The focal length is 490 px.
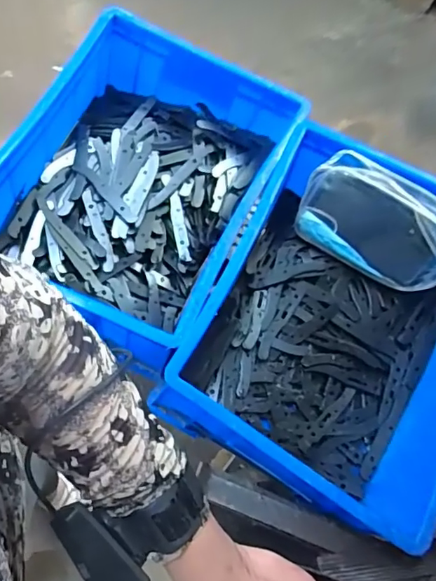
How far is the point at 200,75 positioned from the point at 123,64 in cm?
11.7

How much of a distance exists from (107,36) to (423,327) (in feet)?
1.92

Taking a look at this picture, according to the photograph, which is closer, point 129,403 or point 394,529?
point 129,403

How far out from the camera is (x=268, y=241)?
0.73 m

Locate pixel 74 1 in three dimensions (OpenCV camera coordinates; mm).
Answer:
(-619, -1187, 2117)

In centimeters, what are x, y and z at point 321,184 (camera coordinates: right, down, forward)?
(12.2, -12.9, 68.8)

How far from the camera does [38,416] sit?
0.26 m

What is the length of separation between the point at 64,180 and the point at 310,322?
1.251ft

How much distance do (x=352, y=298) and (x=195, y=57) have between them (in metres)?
0.40

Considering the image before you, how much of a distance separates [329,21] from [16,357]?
210.7cm

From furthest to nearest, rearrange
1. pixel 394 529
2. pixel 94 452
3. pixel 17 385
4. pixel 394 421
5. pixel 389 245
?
1. pixel 389 245
2. pixel 394 421
3. pixel 394 529
4. pixel 94 452
5. pixel 17 385

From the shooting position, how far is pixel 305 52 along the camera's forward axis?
2.09m

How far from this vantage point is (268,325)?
67.2 centimetres

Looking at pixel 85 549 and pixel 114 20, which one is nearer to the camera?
pixel 85 549

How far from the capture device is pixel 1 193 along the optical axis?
59.0 centimetres

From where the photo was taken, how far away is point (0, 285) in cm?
22.6

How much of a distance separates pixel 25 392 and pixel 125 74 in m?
0.64

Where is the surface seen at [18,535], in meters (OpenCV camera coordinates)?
(-0.160, 0.199, 0.350)

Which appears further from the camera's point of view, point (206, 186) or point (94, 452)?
point (206, 186)

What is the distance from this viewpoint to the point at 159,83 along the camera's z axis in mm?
766

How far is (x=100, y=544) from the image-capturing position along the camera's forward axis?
0.28 meters

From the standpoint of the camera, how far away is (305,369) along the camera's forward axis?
66.2 cm

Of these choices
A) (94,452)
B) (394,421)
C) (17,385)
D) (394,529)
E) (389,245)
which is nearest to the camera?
(17,385)
